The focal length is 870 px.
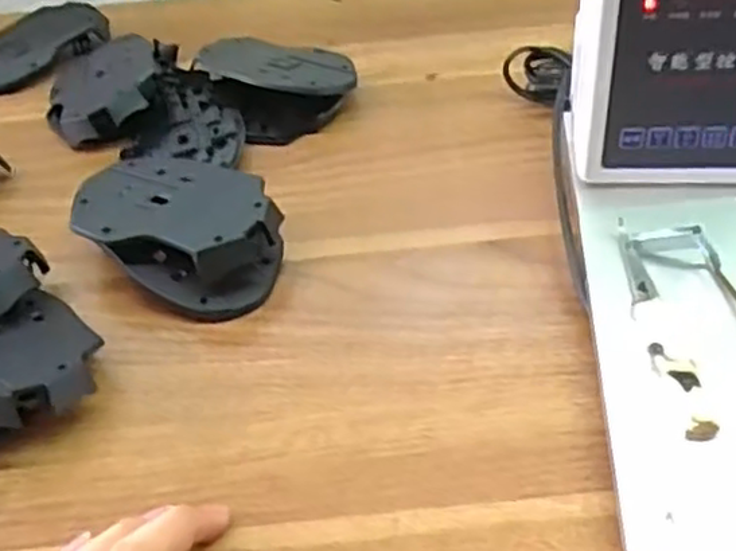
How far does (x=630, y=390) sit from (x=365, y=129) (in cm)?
27.0

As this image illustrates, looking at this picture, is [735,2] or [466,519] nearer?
[466,519]

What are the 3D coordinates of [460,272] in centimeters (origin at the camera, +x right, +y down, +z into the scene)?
(4.6, -0.2, 42.9)

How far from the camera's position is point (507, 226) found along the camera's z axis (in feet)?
1.515

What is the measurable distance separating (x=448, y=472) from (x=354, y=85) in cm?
29.6

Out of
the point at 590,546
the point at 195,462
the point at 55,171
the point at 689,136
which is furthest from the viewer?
the point at 55,171

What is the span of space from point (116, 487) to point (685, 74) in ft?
1.002

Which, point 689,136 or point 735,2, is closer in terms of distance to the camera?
point 735,2

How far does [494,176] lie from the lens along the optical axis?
1.637ft

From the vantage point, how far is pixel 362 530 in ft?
1.069

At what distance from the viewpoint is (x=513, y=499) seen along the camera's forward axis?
0.334m

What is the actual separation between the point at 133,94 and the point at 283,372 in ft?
0.811

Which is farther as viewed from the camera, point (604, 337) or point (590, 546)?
point (604, 337)

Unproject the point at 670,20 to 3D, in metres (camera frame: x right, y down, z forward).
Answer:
(0.131, -0.110, 0.377)

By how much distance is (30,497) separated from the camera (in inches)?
13.92

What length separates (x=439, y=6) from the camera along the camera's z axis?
2.192ft

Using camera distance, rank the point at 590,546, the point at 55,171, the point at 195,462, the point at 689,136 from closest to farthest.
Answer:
the point at 590,546
the point at 195,462
the point at 689,136
the point at 55,171

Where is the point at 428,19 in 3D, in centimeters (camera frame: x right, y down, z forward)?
(4.6, -19.3, 65.5)

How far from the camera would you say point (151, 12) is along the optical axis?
68.2cm

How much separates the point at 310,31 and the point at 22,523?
42.5 centimetres

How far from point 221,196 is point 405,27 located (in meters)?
0.278

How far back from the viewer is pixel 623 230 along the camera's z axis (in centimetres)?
39.9

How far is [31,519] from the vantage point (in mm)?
346
